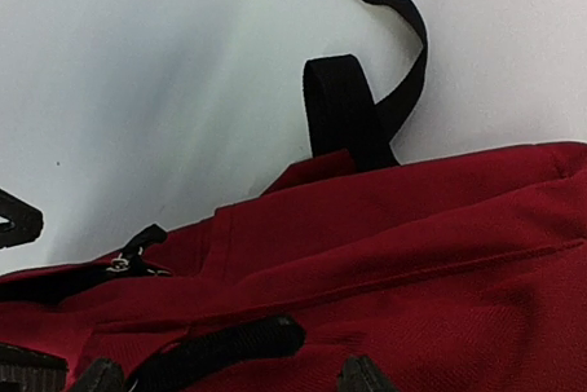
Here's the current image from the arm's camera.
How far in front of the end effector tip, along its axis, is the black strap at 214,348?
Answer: around 1.7 centimeters
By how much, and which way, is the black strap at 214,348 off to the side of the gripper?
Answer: left by 0.8 centimeters
